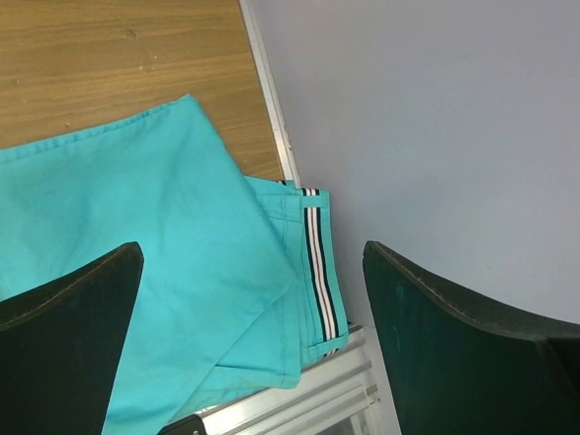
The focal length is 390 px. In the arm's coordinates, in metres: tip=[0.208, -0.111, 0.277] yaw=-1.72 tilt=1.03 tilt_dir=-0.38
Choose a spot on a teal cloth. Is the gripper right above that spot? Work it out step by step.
Teal cloth: pixel (170, 247)
Spot straight below the gripper: (172, 249)
Error right in the image ≈ -0.001 m
Error up in the image ≈ 0.002 m
Image right, in the arm's axes = (cos(yaw), sin(yaw)) = (cos(-1.72), sin(-1.72)) = (-0.149, -0.989)
Image up, in the arm's axes = (-sin(yaw), cos(yaw)) = (0.989, -0.149)
Move = error right × image right + error up × image up = -0.001 × (-0.149, -0.989) + 0.002 × (0.989, -0.149) = (0.002, 0.001) m
Goal = tip + move = (0.208, -0.111) + (0.002, 0.001) = (0.210, -0.110) m
Distance to move = √(0.002² + 0.001²) = 0.002 m
Lined up (within 0.02 m)? 0.002 < 0.02, so yes
